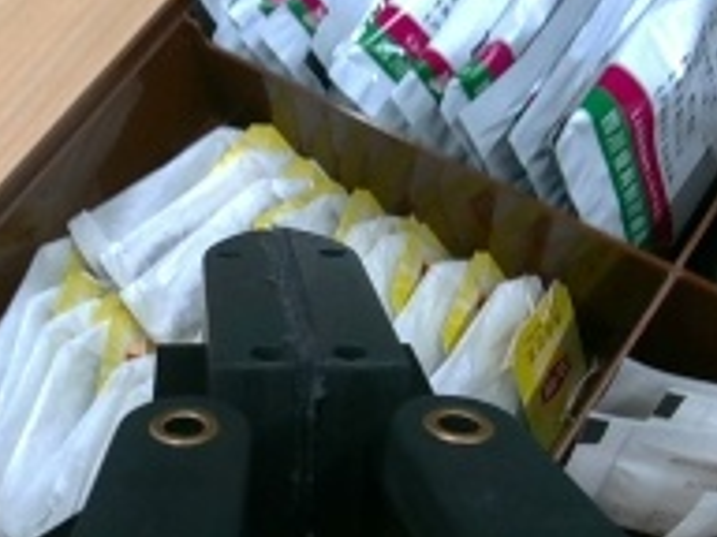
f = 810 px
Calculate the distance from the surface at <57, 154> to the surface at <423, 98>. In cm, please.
8.5cm.
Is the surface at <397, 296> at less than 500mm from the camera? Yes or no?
Yes.
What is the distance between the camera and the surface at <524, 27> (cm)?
18.2cm.
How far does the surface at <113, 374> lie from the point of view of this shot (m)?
0.182m.
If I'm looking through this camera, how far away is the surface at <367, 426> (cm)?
9.0cm.
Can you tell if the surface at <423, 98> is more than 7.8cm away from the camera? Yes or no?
Yes.
